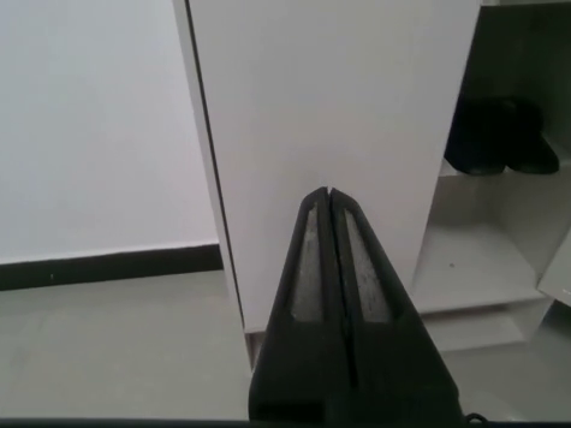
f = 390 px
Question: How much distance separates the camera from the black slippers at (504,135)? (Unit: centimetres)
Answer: 55.0 centimetres

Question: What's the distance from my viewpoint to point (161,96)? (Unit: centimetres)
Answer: 62.9 centimetres

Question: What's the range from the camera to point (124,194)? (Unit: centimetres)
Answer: 73.3 centimetres

